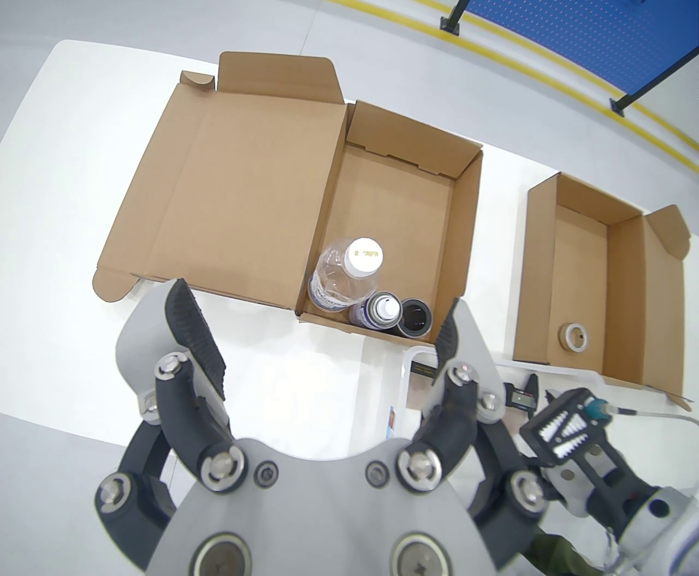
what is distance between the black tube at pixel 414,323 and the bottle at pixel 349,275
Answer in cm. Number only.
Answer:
14.4
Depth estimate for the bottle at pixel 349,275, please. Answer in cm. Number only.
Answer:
23.6
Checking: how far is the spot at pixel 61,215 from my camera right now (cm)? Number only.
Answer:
35.2
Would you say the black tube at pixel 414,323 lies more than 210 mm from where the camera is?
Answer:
yep
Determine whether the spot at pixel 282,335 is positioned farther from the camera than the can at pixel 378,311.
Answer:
yep
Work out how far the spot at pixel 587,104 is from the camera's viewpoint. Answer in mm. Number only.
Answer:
1718
